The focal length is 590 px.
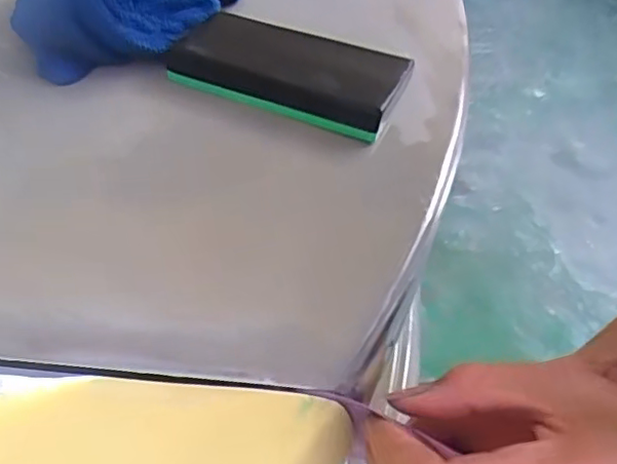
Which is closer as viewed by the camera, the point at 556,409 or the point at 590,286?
the point at 556,409

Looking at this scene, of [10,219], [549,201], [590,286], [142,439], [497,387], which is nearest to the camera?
[142,439]

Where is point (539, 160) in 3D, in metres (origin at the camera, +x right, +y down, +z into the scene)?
(0.779, -0.238, 2.263)

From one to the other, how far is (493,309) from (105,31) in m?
1.53

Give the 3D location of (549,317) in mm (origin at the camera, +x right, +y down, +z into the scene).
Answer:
(632, 236, 1714)

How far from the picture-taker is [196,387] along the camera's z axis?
226mm

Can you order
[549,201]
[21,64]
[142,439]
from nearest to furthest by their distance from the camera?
1. [142,439]
2. [21,64]
3. [549,201]

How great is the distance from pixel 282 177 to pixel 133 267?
0.10m

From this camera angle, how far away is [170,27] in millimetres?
371

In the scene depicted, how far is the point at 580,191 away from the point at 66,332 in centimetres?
225.4

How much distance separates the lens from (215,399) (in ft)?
0.74

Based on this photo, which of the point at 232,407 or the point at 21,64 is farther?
the point at 21,64

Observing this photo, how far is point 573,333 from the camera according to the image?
5.538 feet

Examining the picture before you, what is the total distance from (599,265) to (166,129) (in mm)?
1854

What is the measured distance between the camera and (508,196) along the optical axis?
6.730 feet

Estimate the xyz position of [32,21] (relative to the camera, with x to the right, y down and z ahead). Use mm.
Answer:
(-164, -126, 341)

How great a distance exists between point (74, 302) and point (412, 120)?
22.4cm

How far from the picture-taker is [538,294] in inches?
70.25

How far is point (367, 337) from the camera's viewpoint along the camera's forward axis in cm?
26.1

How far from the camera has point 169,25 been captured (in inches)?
14.58

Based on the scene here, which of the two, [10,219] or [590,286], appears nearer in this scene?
[10,219]

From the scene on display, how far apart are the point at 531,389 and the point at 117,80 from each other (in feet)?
0.89

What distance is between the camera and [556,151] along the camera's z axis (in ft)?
7.78
